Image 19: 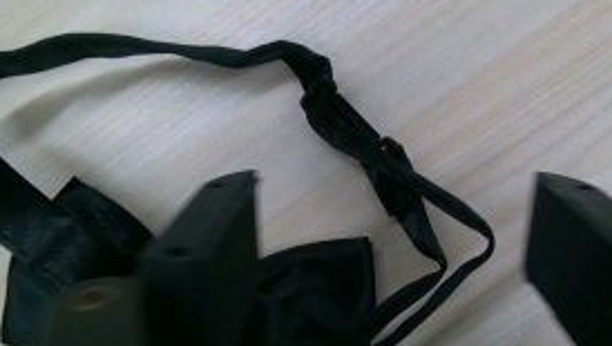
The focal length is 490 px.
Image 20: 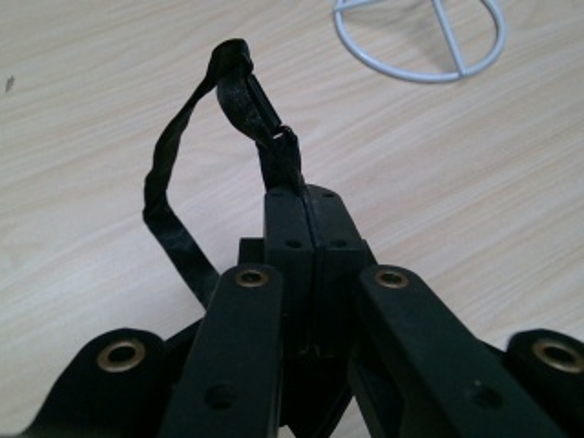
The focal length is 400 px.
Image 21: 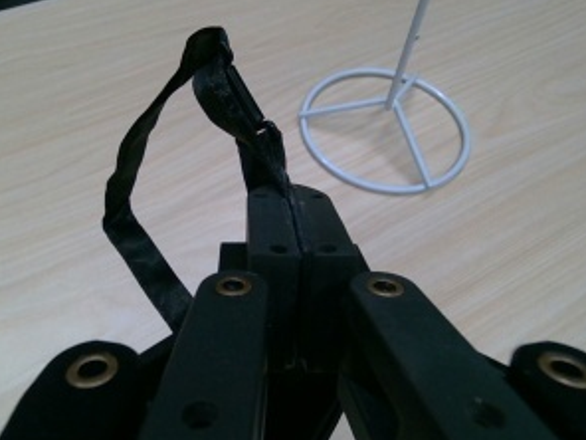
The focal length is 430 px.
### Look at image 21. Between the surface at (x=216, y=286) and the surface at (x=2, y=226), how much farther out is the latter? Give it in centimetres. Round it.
21 centimeters

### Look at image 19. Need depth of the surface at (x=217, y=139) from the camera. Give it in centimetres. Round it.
15 centimeters

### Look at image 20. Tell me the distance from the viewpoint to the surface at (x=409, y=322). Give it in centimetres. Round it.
7 centimeters

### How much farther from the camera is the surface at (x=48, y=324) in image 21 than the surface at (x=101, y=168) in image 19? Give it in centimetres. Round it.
10 centimeters

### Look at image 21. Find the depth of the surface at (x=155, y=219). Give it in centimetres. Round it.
30 centimeters

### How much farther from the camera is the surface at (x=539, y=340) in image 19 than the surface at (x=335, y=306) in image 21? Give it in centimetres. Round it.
4 centimeters

